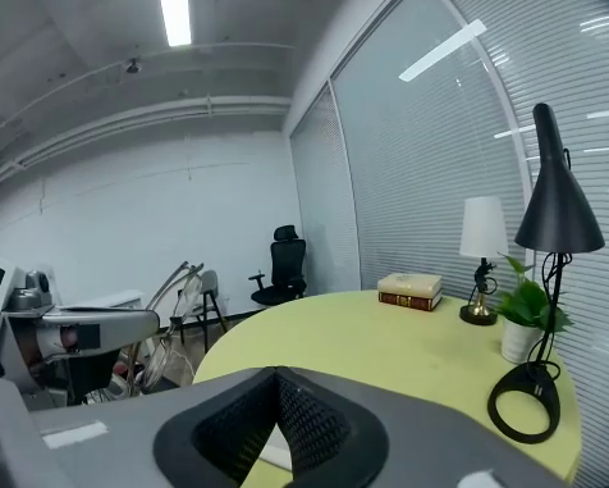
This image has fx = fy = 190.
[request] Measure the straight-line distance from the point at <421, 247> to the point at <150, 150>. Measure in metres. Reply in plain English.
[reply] Straight-line distance, the point at <421, 247> to the point at <150, 150>: 3.259 metres.
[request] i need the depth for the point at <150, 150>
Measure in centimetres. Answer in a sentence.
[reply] The point at <150, 150> has a depth from the camera of 210.8 centimetres.
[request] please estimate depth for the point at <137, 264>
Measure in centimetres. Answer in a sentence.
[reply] The point at <137, 264> sits 198.8 centimetres from the camera.
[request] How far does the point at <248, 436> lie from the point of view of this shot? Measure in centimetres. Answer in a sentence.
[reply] The point at <248, 436> is at a depth of 6.4 centimetres.
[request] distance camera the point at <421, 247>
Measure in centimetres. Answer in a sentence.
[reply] The distance between the lens and the point at <421, 247> is 101.7 centimetres.
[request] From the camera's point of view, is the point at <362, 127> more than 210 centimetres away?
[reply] No.
